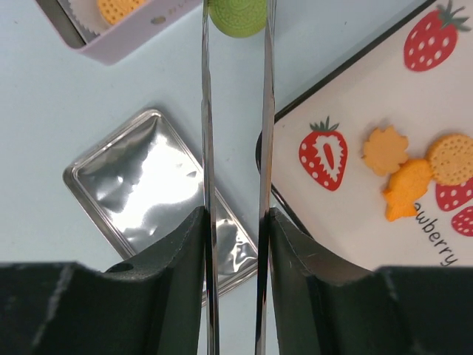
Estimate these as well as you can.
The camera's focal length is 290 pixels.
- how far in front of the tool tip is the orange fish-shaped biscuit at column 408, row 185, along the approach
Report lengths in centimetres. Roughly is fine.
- 8 cm from the fingertips.
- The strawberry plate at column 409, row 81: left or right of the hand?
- Pretty sure it's right.
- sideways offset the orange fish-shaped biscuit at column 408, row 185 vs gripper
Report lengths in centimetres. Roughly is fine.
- Probably 15 cm right.
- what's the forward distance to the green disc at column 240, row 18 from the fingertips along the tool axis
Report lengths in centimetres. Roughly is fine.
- 11 cm or so.
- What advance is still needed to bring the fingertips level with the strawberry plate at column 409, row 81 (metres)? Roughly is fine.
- Something like 0.15 m.
